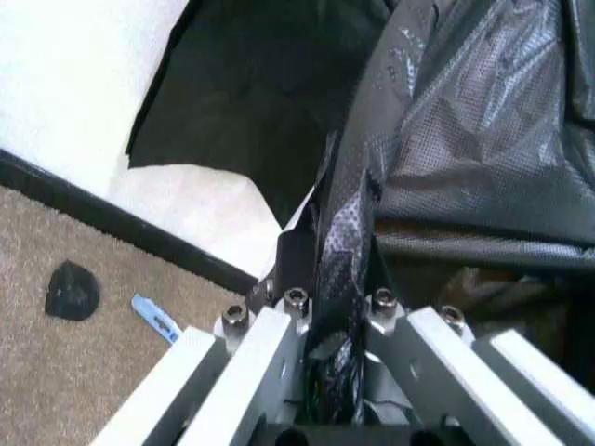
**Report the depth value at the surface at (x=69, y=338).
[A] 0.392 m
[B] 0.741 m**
[A] 0.392 m

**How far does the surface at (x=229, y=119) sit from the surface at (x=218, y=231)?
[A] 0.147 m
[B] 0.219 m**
[B] 0.219 m

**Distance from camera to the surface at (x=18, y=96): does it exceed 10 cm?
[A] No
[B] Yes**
[B] Yes

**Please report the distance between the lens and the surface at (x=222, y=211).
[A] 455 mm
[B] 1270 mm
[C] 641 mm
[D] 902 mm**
[A] 455 mm

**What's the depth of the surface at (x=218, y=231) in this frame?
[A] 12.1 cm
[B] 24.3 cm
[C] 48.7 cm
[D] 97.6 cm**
[C] 48.7 cm

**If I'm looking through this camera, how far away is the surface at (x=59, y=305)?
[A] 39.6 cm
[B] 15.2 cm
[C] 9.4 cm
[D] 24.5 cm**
[A] 39.6 cm

